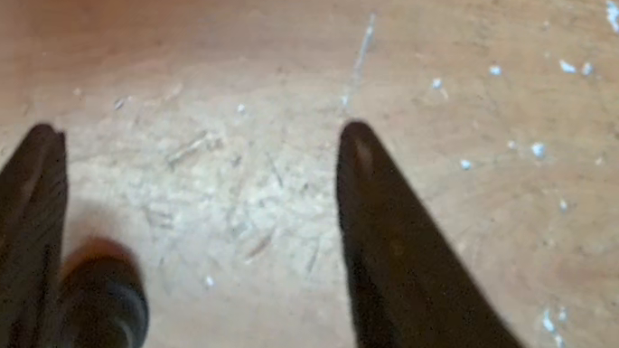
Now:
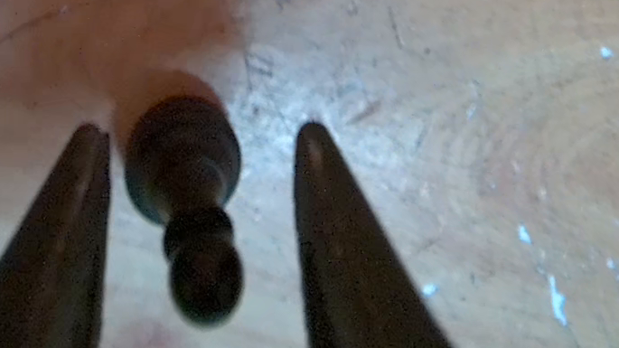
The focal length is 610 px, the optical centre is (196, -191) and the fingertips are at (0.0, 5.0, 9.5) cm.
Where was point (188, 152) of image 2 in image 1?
[100, 313]
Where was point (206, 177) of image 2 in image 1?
[114, 337]
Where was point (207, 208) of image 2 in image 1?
out of view
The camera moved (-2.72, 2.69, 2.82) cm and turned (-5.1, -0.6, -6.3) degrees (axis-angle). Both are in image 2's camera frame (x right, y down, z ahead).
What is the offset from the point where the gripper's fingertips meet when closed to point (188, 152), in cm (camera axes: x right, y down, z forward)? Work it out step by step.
In image 1: (100, 313)
Lens distortion: small
With the camera's turn undone = (100, 313) rotated by (5.1, 0.6, 6.3) degrees = (64, 215)
Parallax in x = 64 - 188 = -124 px
Pixels from centre = 64 - 196 = -132 px
Depth = (focal length * move right - pixels from centre * move ahead) / parallax = (610 * (-2.72) - (-132) * 2.82) / (-124) = (-1659.2 - (-372.24)) / (-124) = -1286.96 / (-124) = 10.4 cm
Right of the camera ≈ -0.1 cm
Down from the camera ≈ 5.5 cm
Offset = (right, down, depth) - fingertips = (-0.1, 5.5, 10.4) - (0.0, 5.0, 9.5) = (-0.1, 0.5, 0.9) cm
If I closed now, would that point be between the fingertips? maybe
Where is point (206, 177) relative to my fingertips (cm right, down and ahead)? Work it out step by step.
In image 1: (114, 337)
Lens distortion: small
With the camera's turn undone = (114, 337) rotated by (5.1, 0.6, 6.3) degrees = (75, 237)
Parallax in x = 75 - 206 = -131 px
Pixels from centre = 75 - 196 = -121 px
Depth = (focal length * move right - pixels from centre * move ahead) / parallax = (610 * (-2.72) - (-121) * 2.82) / (-131) = (-1659.2 - (-341.22)) / (-131) = -1317.98 / (-131) = 10.1 cm
Right of the camera ≈ 0.2 cm
Down from the camera ≈ 5.7 cm
Offset = (right, down, depth) - fingertips = (0.2, 5.7, 10.1) - (0.0, 5.0, 9.5) = (0.2, 0.7, 0.6) cm
If I closed now, would that point be between the fingertips? yes
